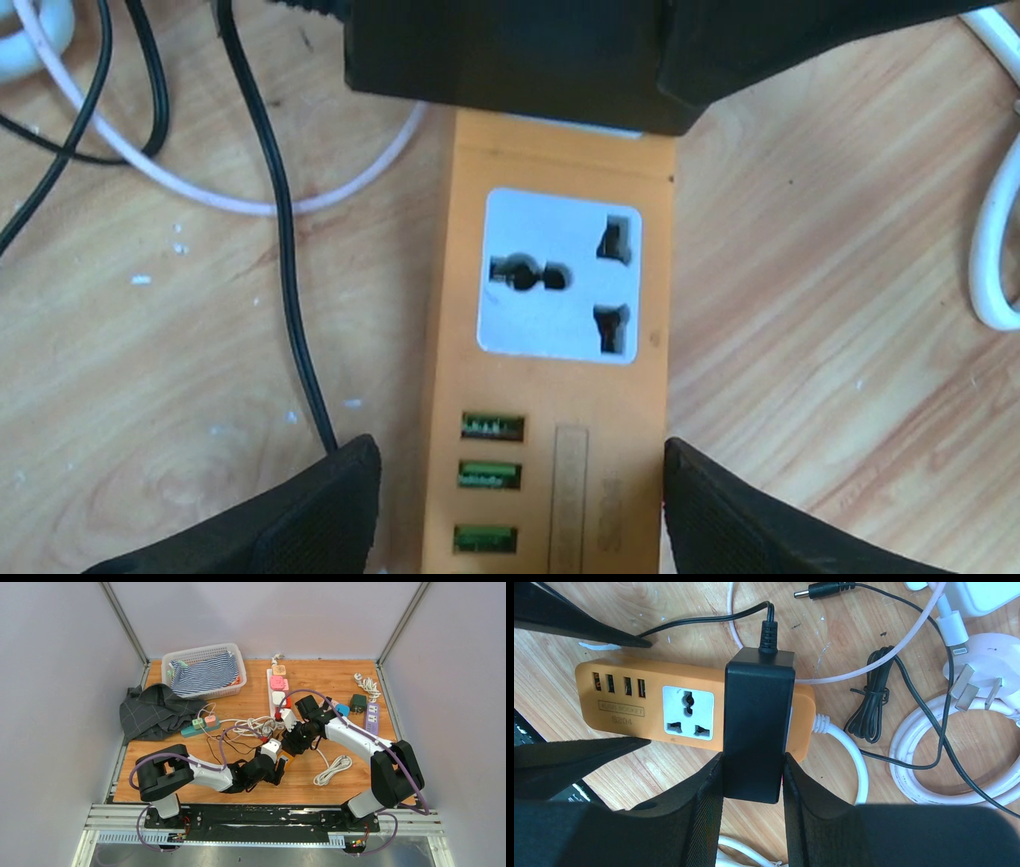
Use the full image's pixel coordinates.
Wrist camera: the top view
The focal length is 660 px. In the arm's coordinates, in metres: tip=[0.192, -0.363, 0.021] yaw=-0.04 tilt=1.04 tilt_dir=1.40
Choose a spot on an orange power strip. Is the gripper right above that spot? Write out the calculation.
Orange power strip: pixel (558, 409)
Spot straight below the gripper: (517, 451)
Offset right in the picture ~ 0.004 m
Offset up in the picture ~ 0.008 m
Picture right, in the arm's axes = (cos(yaw), sin(yaw)) = (cos(-0.04), sin(-0.04)) = (0.999, -0.040)
Picture up, in the arm's axes = (-sin(yaw), cos(yaw)) = (0.040, 0.999)
Move = offset right * picture right + offset up * picture up = 0.004 * (0.999, -0.040) + 0.008 * (0.040, 0.999) = (0.004, 0.008) m
New position = tip + move = (0.192, -0.363) + (0.004, 0.008) = (0.196, -0.355) m
Length of the move = sqrt(0.004**2 + 0.008**2) = 0.009 m
Lined up (within 0.02 m)? 0.009 < 0.02, so yes
